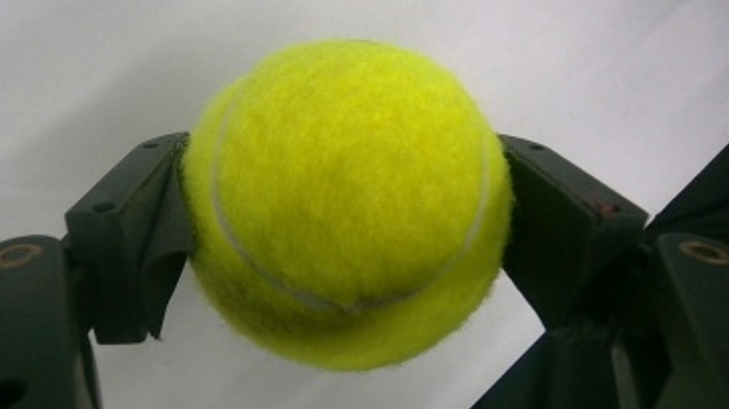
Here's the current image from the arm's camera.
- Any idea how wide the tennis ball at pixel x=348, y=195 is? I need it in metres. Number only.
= 0.052
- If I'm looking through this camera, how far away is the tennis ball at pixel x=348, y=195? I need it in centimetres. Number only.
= 6.1
